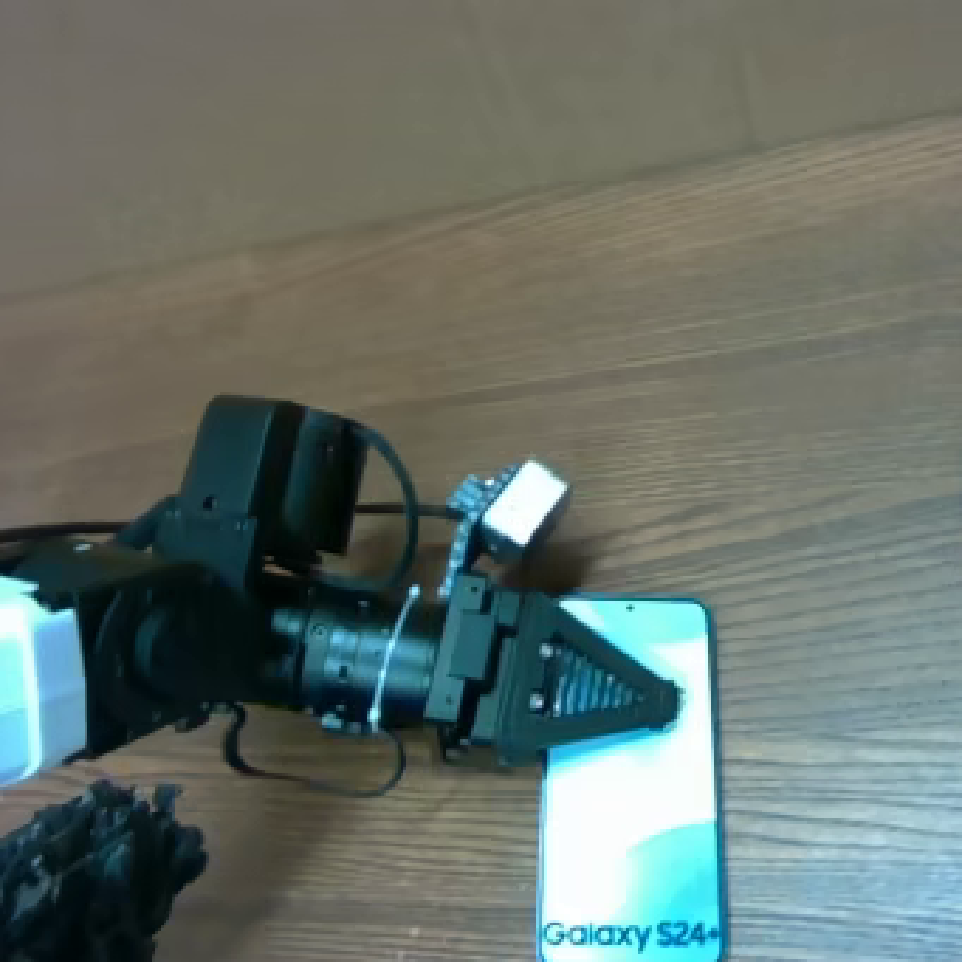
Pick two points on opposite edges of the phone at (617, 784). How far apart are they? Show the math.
Physical size ≈ 7.6 cm
Endpoints: (545, 784), (717, 784)
Apparent size = 717 - 545 = 172 px
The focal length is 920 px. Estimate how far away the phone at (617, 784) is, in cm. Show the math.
Distance = focal length × physical size / apparent size = 920 × 7.6 / 172 = 40.7 cm
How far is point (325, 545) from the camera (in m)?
0.382
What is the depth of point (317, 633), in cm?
36.5
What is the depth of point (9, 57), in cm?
56.1
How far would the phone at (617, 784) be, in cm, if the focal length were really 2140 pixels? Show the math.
Distance = focal length × physical size / apparent size = 2140 × 7.6 / 172 = 94.6 cm
